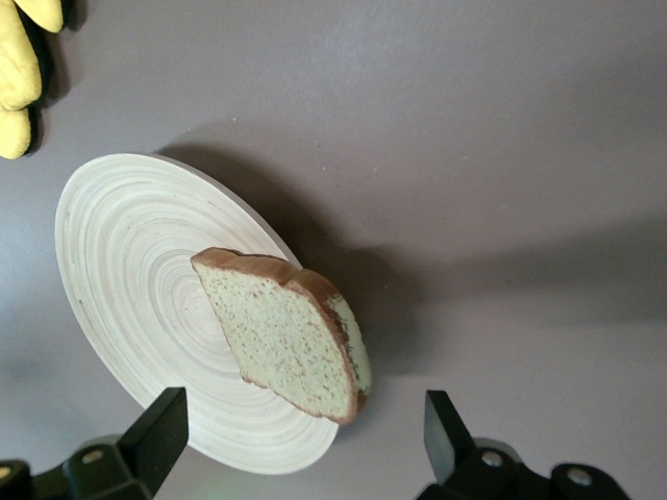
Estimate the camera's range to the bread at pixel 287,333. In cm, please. 25.1
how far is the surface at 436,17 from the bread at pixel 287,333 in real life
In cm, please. 19.2
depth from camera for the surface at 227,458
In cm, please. 38.2
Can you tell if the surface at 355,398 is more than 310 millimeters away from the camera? No.
